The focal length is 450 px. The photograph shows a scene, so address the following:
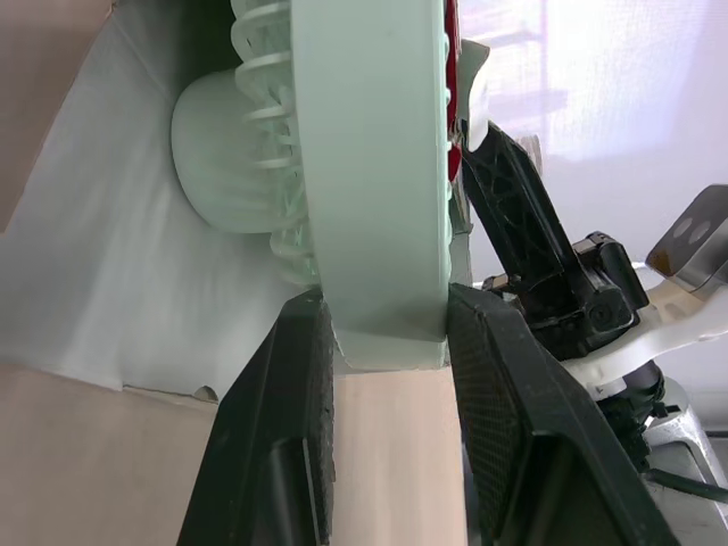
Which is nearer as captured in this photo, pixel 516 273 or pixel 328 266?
pixel 328 266

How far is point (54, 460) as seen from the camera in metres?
0.077

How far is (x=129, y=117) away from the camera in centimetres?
10.0

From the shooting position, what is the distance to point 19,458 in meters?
0.072

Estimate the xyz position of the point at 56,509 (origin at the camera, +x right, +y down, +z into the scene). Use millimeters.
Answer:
(-52, 38, 76)

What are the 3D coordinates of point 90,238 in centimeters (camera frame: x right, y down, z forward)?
(-5.4, -0.8, 8.8)

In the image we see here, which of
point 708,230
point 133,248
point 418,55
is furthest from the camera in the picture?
point 708,230

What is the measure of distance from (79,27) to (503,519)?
11.6cm

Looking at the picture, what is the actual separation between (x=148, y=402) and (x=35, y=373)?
0.026m

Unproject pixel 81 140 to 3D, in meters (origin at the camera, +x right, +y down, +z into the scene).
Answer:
(-0.055, -0.027, 0.087)

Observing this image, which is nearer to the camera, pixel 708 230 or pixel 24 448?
pixel 24 448

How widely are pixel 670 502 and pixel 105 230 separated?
24.3 centimetres

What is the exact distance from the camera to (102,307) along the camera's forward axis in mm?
89

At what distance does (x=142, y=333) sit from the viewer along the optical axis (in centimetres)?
9.8

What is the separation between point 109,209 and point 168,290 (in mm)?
24

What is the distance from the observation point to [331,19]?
0.218 feet

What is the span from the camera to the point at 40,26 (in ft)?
0.269

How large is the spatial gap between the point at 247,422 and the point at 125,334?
0.047 m

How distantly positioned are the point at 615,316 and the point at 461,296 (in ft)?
0.378

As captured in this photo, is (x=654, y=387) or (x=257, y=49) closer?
(x=257, y=49)

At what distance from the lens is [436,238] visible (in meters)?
0.080

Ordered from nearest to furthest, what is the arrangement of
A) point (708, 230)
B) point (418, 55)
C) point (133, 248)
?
point (418, 55) → point (133, 248) → point (708, 230)

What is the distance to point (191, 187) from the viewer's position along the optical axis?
11.9 centimetres
